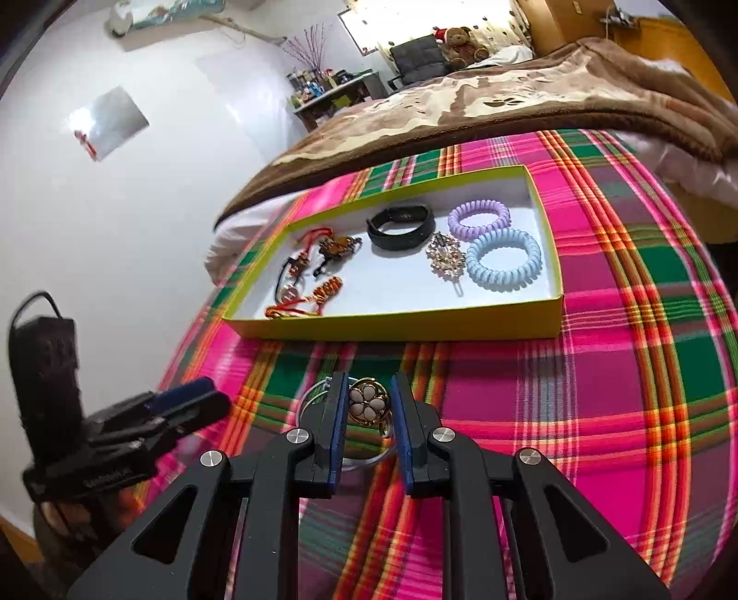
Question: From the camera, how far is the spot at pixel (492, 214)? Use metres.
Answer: 0.215 m

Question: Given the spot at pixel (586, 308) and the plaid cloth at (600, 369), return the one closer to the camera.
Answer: the plaid cloth at (600, 369)

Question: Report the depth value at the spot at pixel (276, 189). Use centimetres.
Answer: 67.7 cm

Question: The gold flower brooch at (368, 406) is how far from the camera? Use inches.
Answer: 4.8 in

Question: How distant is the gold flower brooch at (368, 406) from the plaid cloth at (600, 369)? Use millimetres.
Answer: 121 mm

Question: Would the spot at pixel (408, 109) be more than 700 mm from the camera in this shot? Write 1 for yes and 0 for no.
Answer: 1

